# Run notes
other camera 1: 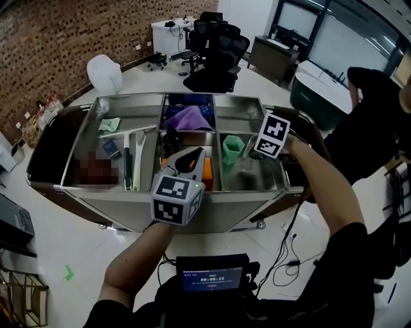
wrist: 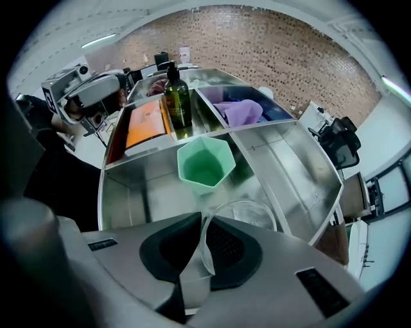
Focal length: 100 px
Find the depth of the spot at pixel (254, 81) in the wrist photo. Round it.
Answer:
2.3 m
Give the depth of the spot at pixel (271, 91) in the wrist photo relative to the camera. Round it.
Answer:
2.2 m
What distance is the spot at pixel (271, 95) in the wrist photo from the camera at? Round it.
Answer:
2.2 m
